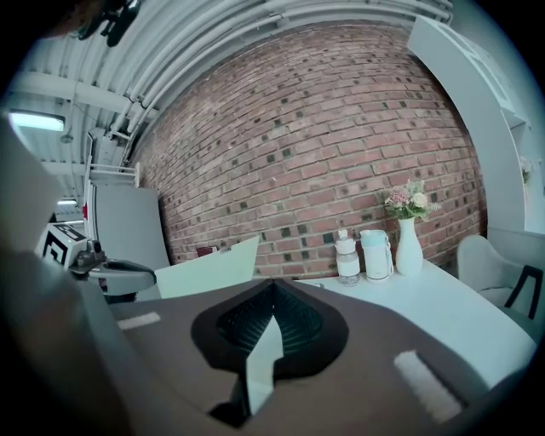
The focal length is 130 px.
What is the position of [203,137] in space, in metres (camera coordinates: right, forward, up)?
(-0.478, 0.712, 0.519)

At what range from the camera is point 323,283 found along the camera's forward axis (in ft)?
1.550

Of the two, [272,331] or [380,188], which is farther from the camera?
[380,188]

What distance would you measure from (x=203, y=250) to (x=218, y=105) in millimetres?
951

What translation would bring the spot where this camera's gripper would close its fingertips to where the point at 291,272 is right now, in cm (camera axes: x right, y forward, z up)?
(8.5, 46.9, -21.8)

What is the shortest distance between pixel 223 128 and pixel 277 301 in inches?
34.42

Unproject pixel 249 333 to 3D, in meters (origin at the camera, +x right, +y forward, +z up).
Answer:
(-0.018, 0.070, -0.082)

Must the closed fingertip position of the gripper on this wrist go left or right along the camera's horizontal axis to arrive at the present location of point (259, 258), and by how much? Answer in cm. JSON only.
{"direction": "left", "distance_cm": 7.3}

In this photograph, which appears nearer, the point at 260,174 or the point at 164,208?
the point at 260,174

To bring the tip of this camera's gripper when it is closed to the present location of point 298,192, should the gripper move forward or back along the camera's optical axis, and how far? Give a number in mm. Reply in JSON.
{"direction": "forward", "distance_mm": 437}

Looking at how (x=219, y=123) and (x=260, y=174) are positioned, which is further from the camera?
(x=219, y=123)

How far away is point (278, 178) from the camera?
1.865 feet

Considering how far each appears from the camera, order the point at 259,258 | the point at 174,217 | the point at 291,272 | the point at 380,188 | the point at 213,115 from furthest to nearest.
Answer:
the point at 174,217 > the point at 213,115 > the point at 259,258 > the point at 291,272 > the point at 380,188

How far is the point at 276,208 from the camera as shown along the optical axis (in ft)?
1.904

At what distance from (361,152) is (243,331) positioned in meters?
0.632

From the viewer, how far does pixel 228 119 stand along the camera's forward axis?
64.0 centimetres

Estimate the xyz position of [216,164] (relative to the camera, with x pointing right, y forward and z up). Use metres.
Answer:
(-0.339, 0.680, 0.295)

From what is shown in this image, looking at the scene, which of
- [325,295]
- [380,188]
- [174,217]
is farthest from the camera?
[174,217]

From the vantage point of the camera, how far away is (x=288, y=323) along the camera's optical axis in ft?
0.262

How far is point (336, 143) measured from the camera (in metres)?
0.475

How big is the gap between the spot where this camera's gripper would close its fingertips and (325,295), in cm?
5.2

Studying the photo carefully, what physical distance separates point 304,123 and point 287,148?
0.148 metres

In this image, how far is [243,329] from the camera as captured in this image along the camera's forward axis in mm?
66

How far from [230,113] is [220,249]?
81.8 centimetres

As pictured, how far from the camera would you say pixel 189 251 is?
818mm

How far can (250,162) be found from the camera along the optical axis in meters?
0.607

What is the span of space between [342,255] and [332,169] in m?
0.339
